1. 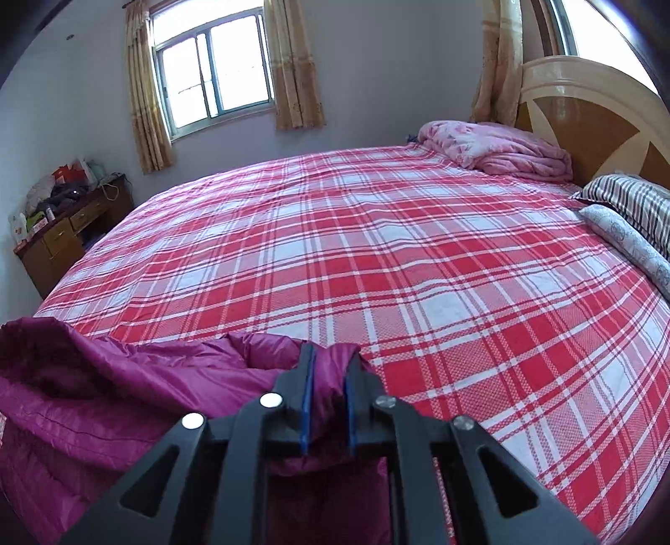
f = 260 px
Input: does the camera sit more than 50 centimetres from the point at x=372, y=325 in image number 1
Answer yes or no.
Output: No
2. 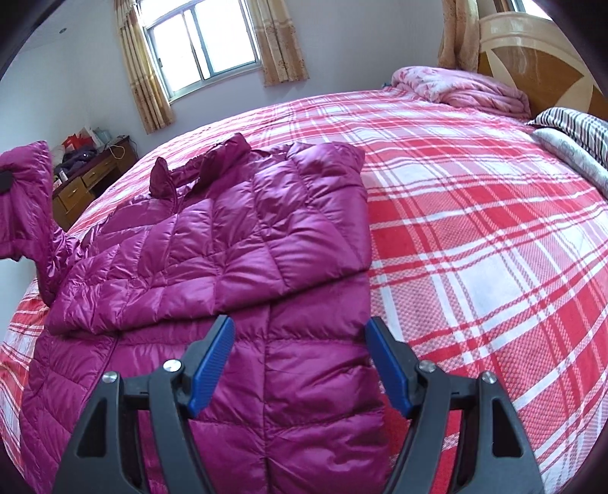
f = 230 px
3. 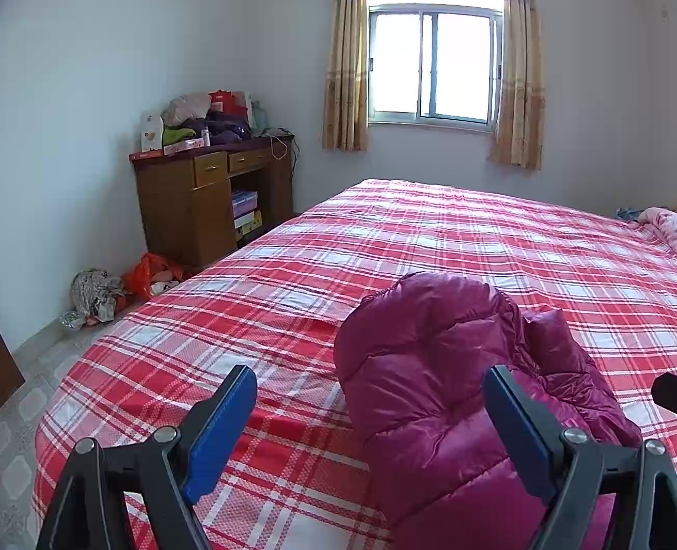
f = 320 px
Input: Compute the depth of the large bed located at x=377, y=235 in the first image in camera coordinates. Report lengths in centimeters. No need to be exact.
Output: 39 centimetres
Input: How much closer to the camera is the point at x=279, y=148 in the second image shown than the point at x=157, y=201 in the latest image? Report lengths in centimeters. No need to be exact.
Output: 140 centimetres
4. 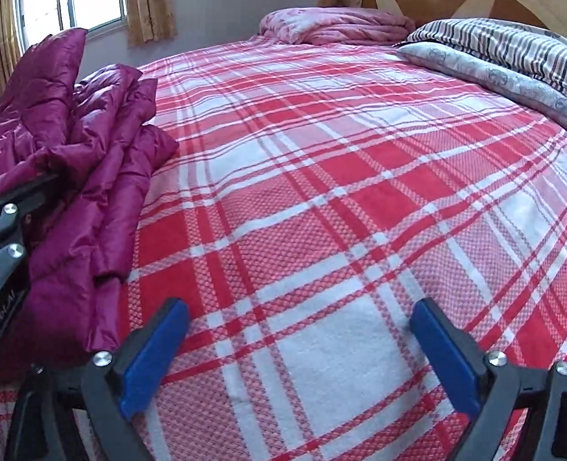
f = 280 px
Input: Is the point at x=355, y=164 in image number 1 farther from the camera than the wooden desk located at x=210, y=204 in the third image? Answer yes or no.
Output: No
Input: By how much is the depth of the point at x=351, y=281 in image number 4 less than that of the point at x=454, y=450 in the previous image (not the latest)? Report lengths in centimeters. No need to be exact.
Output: 4 centimetres
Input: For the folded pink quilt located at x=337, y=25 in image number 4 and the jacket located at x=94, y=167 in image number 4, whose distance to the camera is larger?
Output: The folded pink quilt
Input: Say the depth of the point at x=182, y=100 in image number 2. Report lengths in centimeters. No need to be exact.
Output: 165 centimetres
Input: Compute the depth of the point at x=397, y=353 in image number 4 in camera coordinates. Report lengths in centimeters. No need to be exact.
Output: 10 centimetres
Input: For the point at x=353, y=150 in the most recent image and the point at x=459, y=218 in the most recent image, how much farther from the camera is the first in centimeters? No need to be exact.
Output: 6 centimetres
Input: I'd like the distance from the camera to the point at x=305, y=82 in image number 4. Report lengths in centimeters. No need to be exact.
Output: 38 centimetres
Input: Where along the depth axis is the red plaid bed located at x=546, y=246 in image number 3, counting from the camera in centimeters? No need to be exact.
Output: 73 centimetres
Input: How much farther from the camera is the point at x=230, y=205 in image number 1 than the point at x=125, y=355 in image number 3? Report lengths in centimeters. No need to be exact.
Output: 29 centimetres
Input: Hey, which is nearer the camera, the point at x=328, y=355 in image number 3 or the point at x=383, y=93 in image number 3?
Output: The point at x=328, y=355 in image number 3
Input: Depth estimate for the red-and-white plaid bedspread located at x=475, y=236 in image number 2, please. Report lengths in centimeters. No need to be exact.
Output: 16 centimetres
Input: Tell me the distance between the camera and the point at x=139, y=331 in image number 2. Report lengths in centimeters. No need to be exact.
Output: 15 centimetres
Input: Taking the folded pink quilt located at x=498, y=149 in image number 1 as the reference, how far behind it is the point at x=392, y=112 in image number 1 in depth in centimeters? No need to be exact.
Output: 107 centimetres
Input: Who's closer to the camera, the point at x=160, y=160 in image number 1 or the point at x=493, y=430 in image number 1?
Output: The point at x=493, y=430 in image number 1
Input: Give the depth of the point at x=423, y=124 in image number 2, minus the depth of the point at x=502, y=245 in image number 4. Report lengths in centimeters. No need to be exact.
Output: 26 centimetres
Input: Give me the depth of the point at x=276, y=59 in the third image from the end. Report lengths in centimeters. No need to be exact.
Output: 135 centimetres
